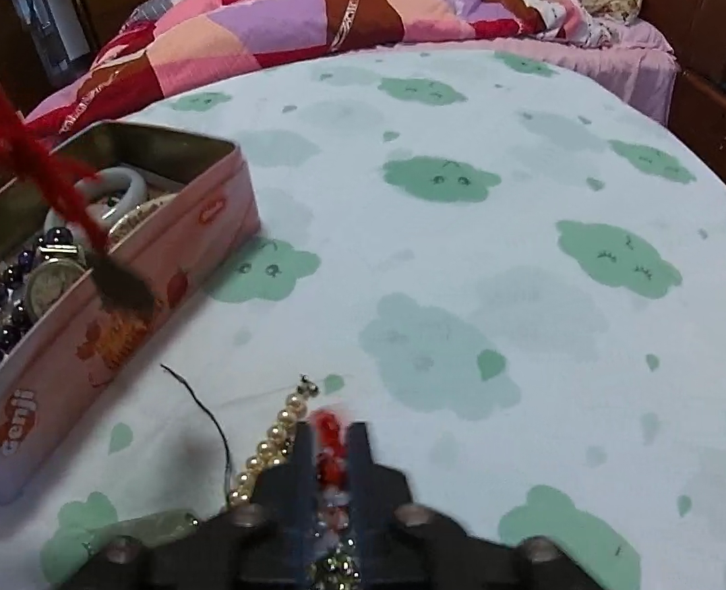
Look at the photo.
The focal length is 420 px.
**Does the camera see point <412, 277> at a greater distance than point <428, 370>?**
yes

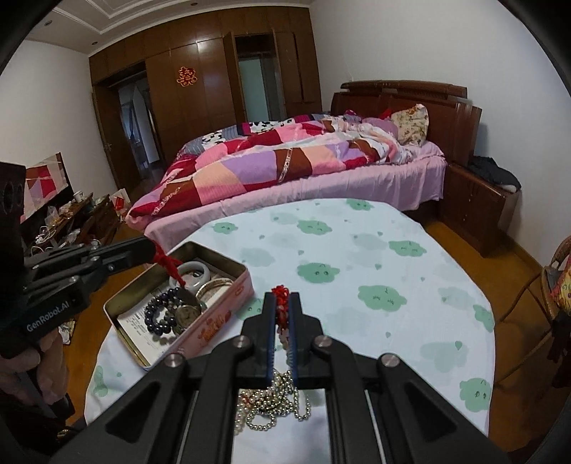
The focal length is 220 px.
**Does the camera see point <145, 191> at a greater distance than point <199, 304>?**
yes

